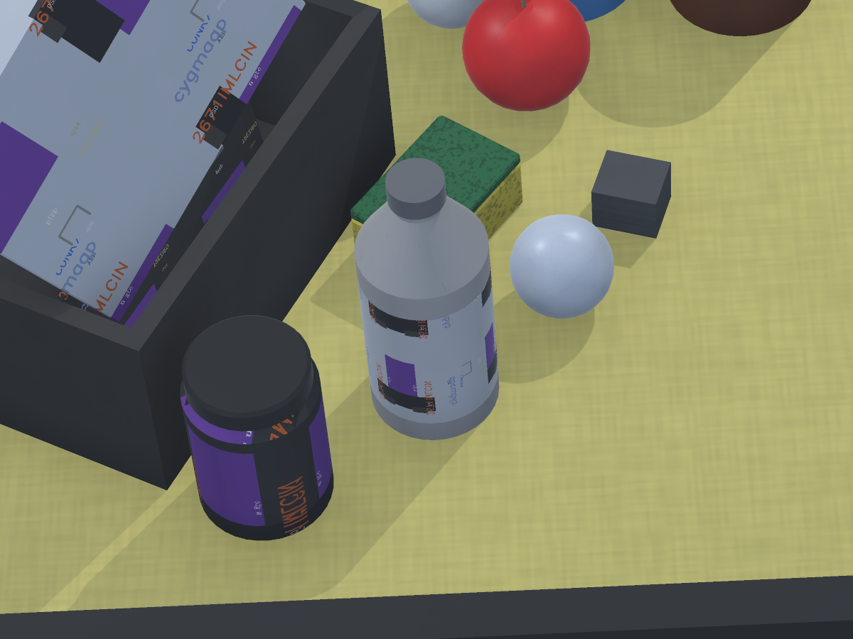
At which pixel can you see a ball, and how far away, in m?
(561,266), 1.866 m

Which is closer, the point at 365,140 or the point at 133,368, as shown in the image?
the point at 133,368

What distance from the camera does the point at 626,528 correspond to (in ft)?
5.964

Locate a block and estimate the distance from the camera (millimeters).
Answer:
(631, 194), 1922 millimeters

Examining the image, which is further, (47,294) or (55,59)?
(47,294)

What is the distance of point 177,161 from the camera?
1.791 m

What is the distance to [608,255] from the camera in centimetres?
188.2

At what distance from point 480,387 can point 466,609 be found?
0.541 m

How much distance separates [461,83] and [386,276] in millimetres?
279

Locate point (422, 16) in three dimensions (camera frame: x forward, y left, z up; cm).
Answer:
(202.8, 0.2, 17.6)

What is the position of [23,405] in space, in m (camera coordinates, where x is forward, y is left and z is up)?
(1.858, 0.214, -0.046)

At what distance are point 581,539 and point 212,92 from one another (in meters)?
0.300

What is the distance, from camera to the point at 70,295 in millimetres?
1838

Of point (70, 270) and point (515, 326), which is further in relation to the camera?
point (515, 326)

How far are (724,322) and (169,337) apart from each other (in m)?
0.315

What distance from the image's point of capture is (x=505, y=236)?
1947mm

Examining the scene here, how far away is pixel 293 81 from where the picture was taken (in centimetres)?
196.4

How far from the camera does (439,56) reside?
2035mm

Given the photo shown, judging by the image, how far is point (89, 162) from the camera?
5.742 feet
